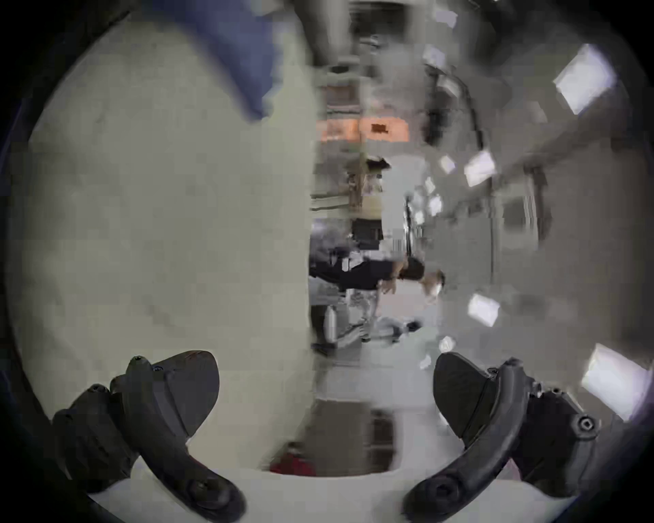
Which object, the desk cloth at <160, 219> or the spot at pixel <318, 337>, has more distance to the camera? spot at pixel <318, 337>
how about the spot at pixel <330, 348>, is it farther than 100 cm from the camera Yes.
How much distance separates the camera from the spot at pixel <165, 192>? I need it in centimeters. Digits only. 23.7
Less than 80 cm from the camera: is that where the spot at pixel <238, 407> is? Yes.
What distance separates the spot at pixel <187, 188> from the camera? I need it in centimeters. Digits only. 28.4
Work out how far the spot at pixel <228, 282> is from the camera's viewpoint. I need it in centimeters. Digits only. 42.3
